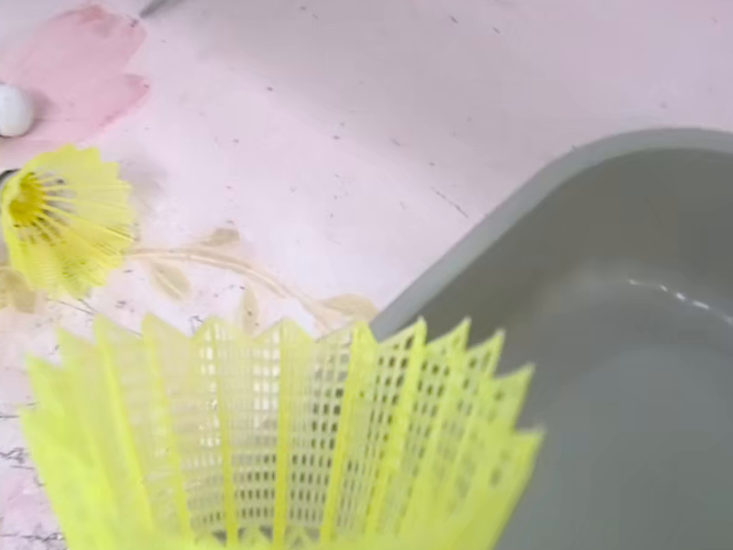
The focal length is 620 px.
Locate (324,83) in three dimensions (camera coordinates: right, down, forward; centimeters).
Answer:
(-2.5, -9.2, 33.9)

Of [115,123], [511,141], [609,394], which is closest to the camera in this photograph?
[609,394]

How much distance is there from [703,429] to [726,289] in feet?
0.161

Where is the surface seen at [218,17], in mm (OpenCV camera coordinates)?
(-91, -140, 372)

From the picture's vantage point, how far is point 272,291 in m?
0.276

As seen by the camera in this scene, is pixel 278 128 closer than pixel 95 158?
No

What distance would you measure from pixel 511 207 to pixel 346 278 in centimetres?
8.7

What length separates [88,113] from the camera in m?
0.341

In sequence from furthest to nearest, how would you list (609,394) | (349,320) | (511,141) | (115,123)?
(115,123), (511,141), (349,320), (609,394)

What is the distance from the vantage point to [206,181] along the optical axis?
31.1cm

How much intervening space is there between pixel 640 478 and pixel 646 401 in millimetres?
27

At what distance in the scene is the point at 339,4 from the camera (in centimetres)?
37.0

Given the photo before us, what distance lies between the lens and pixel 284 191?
30.5cm

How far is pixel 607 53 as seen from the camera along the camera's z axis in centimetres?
33.7

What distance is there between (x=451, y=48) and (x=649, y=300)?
160 millimetres

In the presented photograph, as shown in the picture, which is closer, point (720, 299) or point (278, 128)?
point (720, 299)

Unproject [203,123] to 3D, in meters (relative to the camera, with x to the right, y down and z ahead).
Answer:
(-0.090, -0.075, 0.331)

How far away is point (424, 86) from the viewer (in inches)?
13.12

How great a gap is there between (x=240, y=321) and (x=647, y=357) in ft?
0.530

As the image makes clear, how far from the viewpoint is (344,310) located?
27.1 cm

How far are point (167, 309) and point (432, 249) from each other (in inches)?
4.81

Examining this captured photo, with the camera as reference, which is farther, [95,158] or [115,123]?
[115,123]

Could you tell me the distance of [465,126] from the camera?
318 mm
